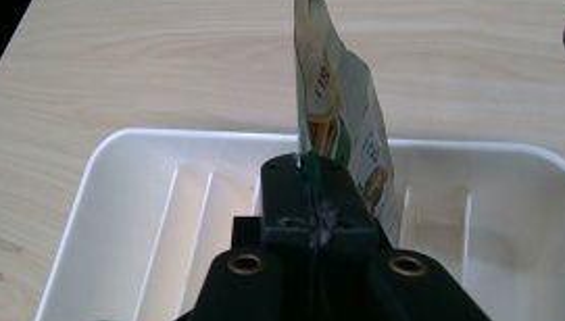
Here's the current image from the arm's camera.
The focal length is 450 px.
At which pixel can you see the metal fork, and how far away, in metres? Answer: Not in view
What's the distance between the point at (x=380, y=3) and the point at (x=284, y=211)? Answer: 0.279 m
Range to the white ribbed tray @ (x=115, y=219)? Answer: 0.254 m
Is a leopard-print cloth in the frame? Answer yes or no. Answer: No
